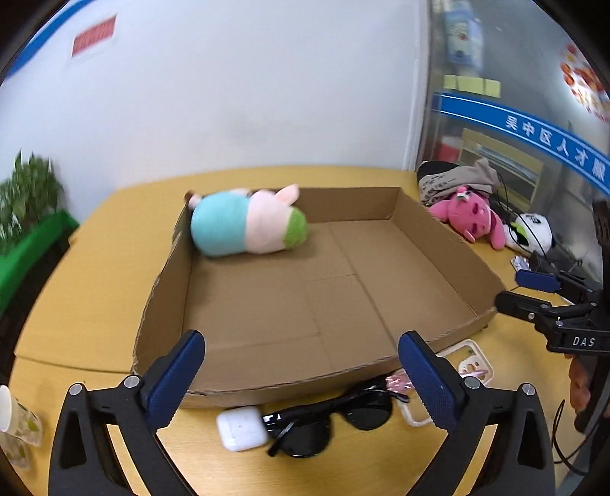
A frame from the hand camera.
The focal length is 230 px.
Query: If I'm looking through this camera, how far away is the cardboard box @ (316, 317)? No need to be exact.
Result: 29 cm
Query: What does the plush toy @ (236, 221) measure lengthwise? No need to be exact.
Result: 17 cm
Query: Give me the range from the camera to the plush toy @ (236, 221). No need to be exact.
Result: 32 cm
